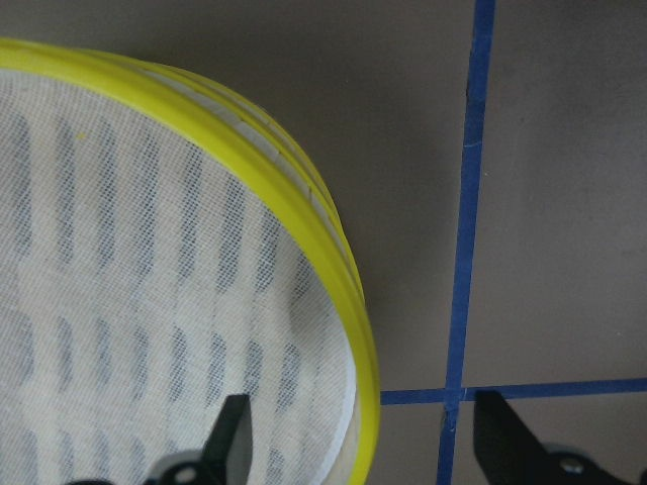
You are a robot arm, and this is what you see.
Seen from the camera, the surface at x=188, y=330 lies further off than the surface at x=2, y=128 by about 28 mm.
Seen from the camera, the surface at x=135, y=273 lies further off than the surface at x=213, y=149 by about 40 mm.
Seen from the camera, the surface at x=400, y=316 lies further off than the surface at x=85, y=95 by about 127 mm.
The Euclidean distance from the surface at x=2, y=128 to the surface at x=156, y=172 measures 49 mm.
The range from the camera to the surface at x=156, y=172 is 158 mm.
